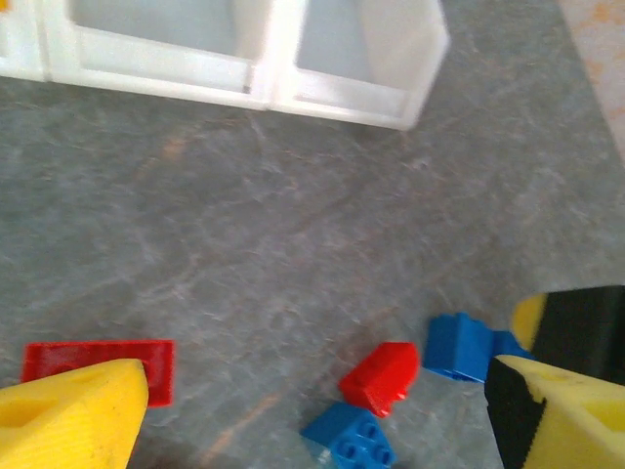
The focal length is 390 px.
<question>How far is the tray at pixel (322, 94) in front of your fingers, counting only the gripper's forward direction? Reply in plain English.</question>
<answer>About 20.5 cm.</answer>
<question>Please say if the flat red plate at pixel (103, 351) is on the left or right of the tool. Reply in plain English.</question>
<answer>It's left for the flat red plate at pixel (103, 351).</answer>
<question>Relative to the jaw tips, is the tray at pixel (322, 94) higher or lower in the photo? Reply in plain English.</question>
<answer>In the photo, the tray at pixel (322, 94) appears higher than the jaw tips.</answer>
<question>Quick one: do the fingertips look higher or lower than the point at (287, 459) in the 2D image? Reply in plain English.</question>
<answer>In the 2D image, the fingertips appear higher than the point at (287, 459).</answer>
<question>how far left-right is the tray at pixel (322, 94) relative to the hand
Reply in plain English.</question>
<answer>Just about 0.6 cm right.</answer>
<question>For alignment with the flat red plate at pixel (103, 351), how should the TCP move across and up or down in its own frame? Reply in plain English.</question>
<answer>In the tool frame, pointing the fingers straight at the flat red plate at pixel (103, 351) calls for a shift of 10.1 cm left and 5.8 cm down.</answer>
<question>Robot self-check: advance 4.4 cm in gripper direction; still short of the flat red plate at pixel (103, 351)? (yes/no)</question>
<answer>yes</answer>
